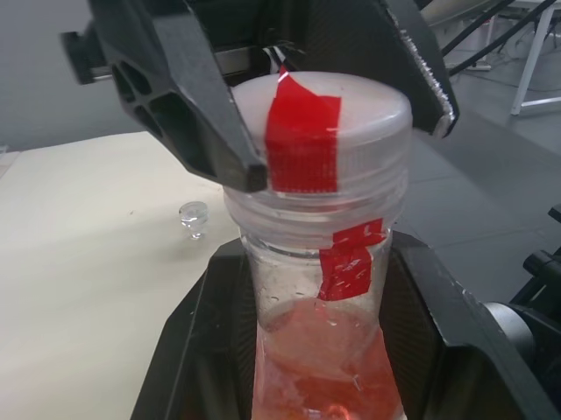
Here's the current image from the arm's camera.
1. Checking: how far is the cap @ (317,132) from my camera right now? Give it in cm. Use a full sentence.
The cap @ (317,132) sits 5.5cm from the camera.
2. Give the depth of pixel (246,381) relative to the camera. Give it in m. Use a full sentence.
The camera sees pixel (246,381) at a depth of 0.064m.
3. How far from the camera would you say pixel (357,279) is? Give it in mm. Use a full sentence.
The camera is separated from pixel (357,279) by 68mm.
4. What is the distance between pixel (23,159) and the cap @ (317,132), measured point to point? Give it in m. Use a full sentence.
The estimated distance from the cap @ (317,132) to pixel (23,159) is 0.624m.
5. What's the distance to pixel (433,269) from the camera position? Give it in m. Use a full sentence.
The distance between the lens and pixel (433,269) is 0.066m.
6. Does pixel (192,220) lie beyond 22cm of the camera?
Yes.
